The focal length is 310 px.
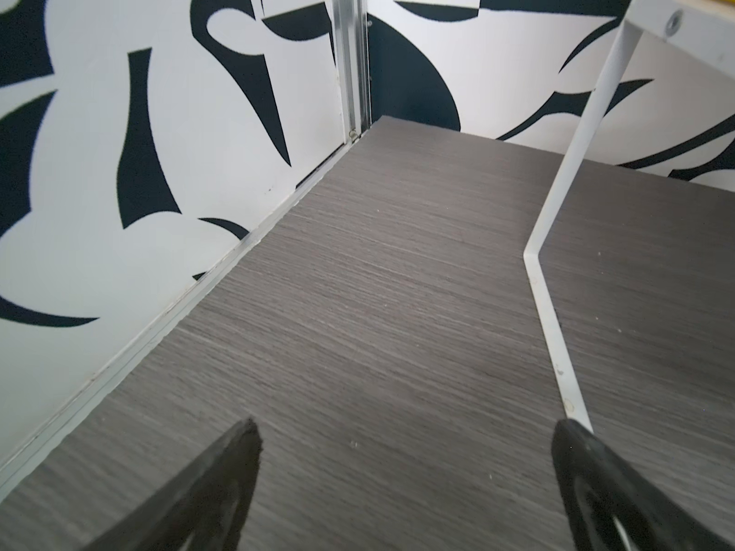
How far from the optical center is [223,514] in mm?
87

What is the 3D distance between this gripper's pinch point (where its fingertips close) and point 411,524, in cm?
7.9

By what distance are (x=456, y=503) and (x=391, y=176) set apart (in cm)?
27.5

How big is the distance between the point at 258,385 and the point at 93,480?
3.11 inches

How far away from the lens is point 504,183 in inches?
12.34

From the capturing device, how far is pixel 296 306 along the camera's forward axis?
0.758ft

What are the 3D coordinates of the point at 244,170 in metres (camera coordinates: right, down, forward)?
(-0.124, -0.102, 0.331)

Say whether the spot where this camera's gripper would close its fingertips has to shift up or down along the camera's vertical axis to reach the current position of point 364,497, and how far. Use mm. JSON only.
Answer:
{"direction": "down", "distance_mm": 53}

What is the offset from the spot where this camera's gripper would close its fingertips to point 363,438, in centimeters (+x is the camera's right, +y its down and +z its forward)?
(-1.2, 3.5, 7.5)

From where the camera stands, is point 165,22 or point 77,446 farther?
point 165,22

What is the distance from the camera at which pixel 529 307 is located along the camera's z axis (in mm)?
213

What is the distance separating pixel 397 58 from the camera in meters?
0.400

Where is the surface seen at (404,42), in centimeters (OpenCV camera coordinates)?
(4.9, -28.1, 38.4)

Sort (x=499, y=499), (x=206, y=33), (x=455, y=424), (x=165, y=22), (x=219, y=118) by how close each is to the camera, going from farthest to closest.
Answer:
(x=219, y=118) → (x=206, y=33) → (x=165, y=22) → (x=455, y=424) → (x=499, y=499)

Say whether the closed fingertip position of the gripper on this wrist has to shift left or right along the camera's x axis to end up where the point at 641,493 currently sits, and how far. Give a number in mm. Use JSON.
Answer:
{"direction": "right", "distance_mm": 46}

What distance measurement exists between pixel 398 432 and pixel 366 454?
0.77 inches

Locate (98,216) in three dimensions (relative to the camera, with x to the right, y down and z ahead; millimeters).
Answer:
(-183, -39, 235)

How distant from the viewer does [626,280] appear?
0.731ft

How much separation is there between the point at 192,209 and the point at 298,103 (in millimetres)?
171

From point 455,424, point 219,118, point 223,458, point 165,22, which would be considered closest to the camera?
point 223,458

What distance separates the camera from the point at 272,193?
376mm

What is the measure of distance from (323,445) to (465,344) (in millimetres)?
101

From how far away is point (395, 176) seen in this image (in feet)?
1.087

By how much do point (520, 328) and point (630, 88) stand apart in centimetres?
31.1

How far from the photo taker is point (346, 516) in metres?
0.150

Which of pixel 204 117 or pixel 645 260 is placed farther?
pixel 204 117

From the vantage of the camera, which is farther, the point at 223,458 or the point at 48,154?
the point at 48,154
